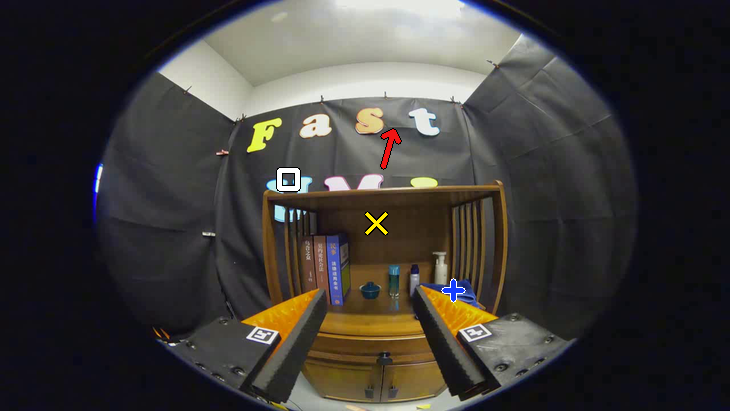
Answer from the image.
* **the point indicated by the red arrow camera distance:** 1089 millimetres.
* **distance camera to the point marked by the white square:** 1067 millimetres.
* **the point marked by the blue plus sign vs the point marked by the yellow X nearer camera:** The point marked by the blue plus sign.
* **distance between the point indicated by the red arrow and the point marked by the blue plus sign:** 1071 millimetres.
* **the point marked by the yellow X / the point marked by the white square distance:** 694 millimetres.
